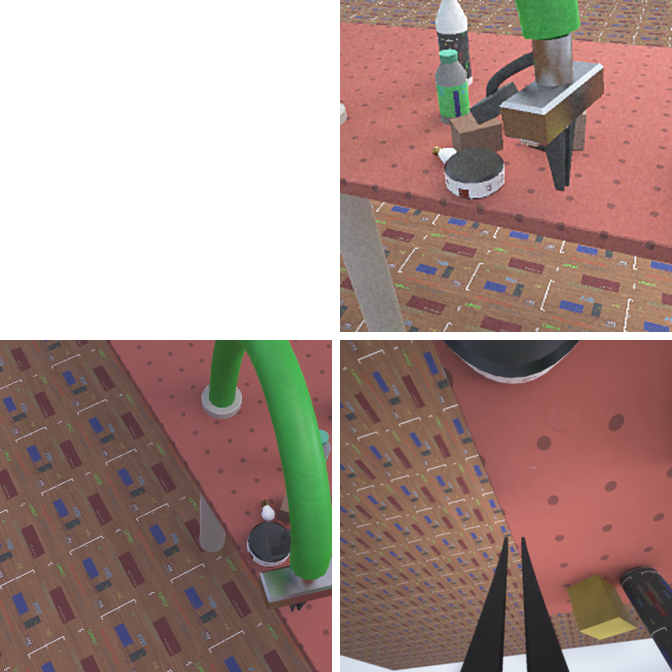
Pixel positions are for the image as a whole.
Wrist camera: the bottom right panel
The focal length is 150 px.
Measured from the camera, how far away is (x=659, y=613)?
15.9cm

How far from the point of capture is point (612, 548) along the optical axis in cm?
18.4

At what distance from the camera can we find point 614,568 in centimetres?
20.8

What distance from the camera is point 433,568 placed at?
1635 millimetres

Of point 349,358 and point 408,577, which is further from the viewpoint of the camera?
point 408,577

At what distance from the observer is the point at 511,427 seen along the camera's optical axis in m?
0.114

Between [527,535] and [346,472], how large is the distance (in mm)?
1393

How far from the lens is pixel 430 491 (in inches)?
44.17

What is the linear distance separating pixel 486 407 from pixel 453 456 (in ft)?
3.117

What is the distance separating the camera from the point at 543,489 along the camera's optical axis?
0.142m

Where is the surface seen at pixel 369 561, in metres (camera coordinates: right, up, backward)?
(-1.292, -0.532, -1.587)

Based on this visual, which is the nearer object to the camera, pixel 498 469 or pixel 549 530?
pixel 498 469

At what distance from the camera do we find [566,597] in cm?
25.5

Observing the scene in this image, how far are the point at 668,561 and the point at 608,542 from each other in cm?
10.9

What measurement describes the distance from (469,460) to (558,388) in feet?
3.096

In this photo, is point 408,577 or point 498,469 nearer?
point 498,469

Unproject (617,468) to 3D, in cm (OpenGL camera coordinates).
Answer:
(10.0, 3.3, -12.7)

